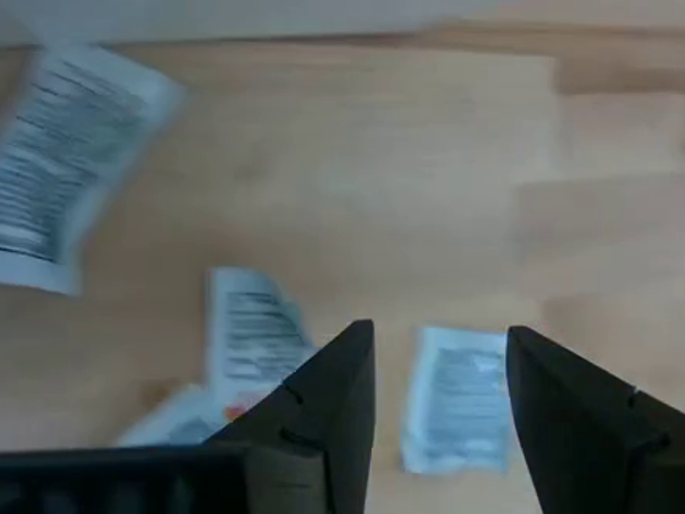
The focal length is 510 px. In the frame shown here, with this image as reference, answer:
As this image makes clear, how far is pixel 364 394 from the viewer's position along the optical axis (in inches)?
3.35

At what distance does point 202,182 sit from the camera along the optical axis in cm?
14.1

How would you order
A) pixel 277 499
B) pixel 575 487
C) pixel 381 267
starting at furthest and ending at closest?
pixel 381 267 → pixel 575 487 → pixel 277 499

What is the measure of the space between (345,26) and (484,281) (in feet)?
0.303

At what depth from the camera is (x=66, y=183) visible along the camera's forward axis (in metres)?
0.125

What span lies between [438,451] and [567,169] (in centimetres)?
11.1

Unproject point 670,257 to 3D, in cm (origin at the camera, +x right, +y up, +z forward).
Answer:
(13.9, 0.0, 20.1)

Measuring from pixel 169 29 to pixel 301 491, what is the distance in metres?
0.119

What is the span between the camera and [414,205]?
161 mm

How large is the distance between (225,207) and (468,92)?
85 mm

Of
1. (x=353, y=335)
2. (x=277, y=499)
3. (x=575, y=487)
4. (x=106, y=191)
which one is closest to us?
(x=277, y=499)

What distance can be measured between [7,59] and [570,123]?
0.168 m

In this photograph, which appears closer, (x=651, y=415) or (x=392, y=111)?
(x=651, y=415)

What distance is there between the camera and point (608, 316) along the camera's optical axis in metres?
0.193

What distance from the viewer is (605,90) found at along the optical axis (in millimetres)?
181

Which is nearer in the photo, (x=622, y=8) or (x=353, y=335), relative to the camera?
(x=353, y=335)

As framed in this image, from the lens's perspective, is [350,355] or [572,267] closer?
[350,355]

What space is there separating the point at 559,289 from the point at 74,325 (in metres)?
0.156

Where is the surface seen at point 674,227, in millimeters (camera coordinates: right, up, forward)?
(140, 12, 200)

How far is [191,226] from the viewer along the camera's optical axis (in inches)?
5.55

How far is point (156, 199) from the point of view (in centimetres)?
13.8

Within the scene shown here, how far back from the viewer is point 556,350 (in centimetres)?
8.9

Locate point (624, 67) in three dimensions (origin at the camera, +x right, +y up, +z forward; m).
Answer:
(0.108, 0.073, 0.183)
